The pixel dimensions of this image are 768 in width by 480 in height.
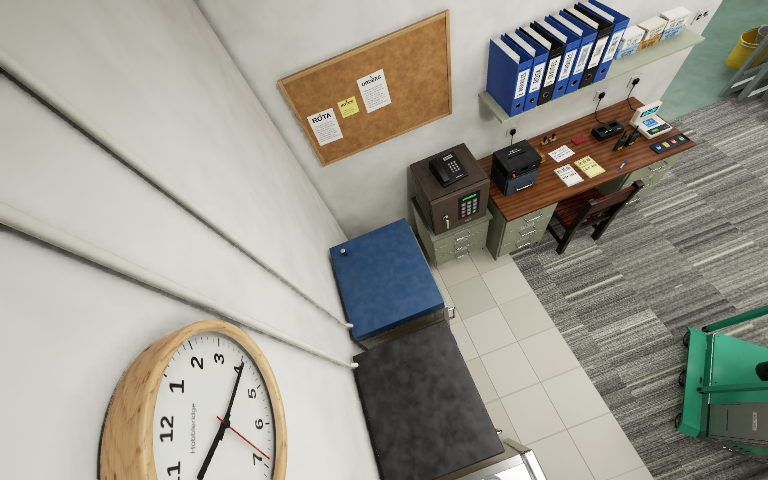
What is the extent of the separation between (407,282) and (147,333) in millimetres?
1181

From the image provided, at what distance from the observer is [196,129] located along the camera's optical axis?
786 millimetres

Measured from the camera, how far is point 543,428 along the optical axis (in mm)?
2155

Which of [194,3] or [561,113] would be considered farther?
[561,113]

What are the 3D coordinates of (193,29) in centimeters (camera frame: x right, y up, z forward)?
(-64.9, 71.7, 105.4)

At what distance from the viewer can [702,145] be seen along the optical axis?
9.606 feet

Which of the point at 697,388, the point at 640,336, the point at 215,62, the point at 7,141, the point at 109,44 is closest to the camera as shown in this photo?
the point at 7,141

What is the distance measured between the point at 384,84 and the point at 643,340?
8.380ft

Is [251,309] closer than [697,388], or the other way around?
[251,309]

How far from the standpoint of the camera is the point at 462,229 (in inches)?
92.32

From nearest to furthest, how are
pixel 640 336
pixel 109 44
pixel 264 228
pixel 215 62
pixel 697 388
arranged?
pixel 109 44
pixel 264 228
pixel 215 62
pixel 697 388
pixel 640 336

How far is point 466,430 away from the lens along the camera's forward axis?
3.546 feet

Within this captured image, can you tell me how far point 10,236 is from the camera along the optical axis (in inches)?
12.13

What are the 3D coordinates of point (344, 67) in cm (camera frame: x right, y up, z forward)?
(-19.8, 86.3, 154.8)

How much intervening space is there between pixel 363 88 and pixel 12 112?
1505mm

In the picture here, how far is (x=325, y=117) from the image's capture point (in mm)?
1735

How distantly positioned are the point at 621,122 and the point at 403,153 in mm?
1699

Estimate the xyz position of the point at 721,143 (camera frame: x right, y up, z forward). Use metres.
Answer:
(3.161, 0.904, 2.897)

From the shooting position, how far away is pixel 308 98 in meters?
1.617

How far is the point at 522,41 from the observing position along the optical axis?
1621 millimetres

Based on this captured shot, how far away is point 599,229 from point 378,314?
86.06 inches

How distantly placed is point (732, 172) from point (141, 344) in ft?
13.768

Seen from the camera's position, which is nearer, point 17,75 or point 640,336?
point 17,75
